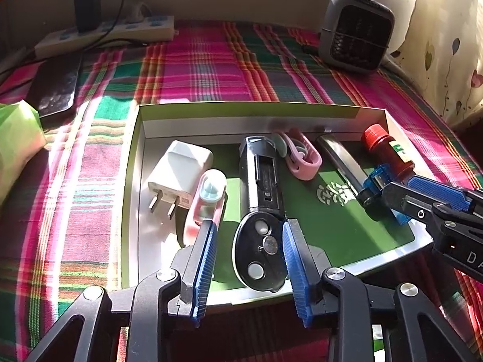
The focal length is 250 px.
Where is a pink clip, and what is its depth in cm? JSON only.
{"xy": [305, 164], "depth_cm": 18.1}
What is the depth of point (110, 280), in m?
0.120
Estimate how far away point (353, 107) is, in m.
0.220
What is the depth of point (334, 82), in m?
0.331
